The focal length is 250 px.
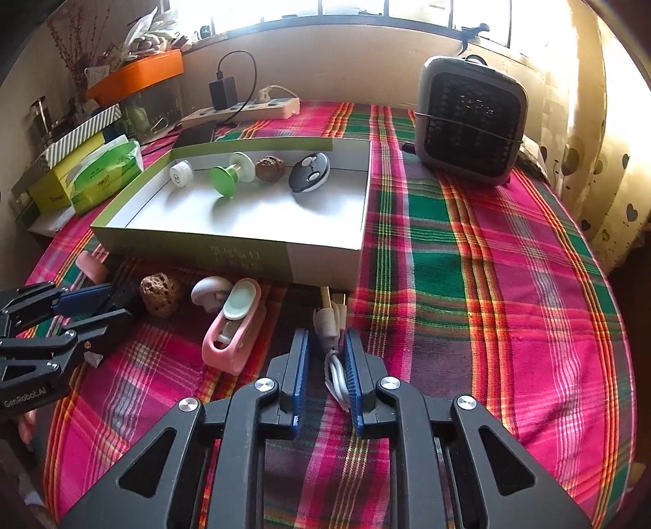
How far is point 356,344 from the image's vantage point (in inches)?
4.06

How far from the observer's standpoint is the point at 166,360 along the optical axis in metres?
0.119

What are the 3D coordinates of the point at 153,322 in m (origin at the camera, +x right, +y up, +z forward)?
(-0.113, -0.033, 0.135)

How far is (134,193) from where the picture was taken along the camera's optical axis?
20.1cm

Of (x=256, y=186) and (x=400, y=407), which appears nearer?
(x=400, y=407)

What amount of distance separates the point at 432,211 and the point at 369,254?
0.081m

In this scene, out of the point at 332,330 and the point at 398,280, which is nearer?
the point at 332,330

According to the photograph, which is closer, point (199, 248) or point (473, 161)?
point (199, 248)

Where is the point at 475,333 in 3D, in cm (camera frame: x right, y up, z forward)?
(8.9, -3.5, 12.5)

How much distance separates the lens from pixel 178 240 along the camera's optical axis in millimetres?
136

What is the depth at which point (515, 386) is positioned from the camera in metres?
0.101

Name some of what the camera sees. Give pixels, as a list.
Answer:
- cable (335,376)
- pink clip (92,265)

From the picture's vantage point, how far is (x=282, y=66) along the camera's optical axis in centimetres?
42.0

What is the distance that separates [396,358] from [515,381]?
0.077 metres

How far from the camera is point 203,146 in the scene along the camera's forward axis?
0.766 ft

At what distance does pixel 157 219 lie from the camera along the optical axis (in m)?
0.203

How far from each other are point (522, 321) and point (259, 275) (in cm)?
17.5

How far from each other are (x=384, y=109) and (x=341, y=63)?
15.1 centimetres
